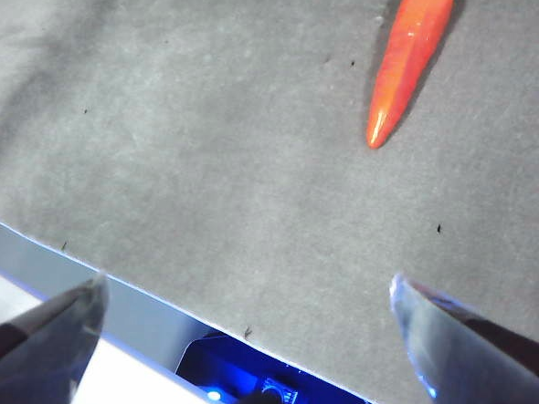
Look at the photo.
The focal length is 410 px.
1. Report the horizontal and vertical correction that brings the gripper in line with the carrot at 424,11. Use inches.
Right 5.2 inches; up 3.8 inches
2. how far forward must the claw go to be level with the carrot at 424,11
Use inches.
9.2 inches
